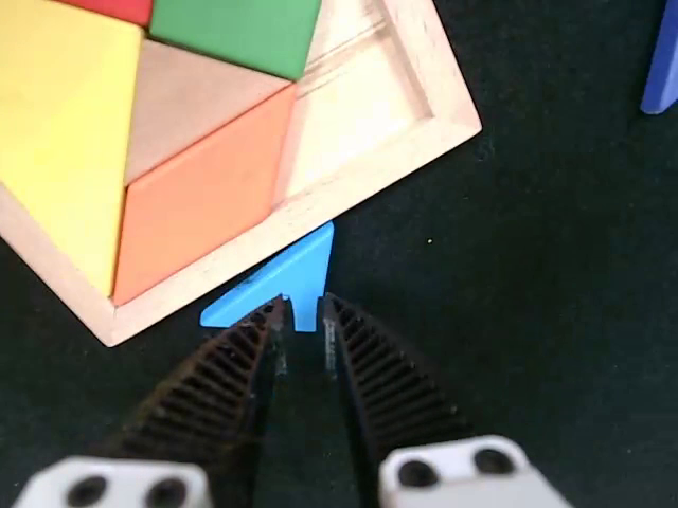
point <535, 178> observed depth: 14.9 centimeters.
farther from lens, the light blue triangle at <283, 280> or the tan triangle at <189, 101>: The light blue triangle.
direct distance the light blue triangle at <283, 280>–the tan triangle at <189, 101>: 5.5 centimeters.
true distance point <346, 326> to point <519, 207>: 7.2 centimeters.
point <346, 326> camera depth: 11.8 centimeters.
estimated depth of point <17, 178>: 12.0 centimeters.
